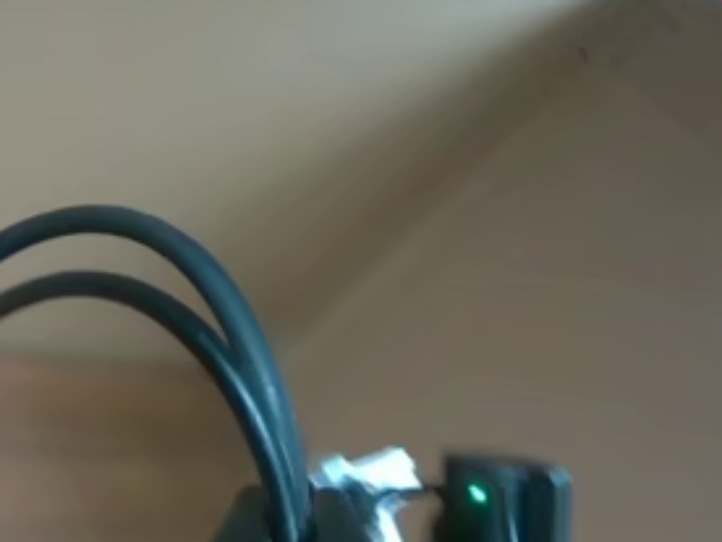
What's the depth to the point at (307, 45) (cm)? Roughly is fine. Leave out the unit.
78
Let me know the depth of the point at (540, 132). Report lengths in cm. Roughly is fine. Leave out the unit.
111
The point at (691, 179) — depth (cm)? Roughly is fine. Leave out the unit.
103
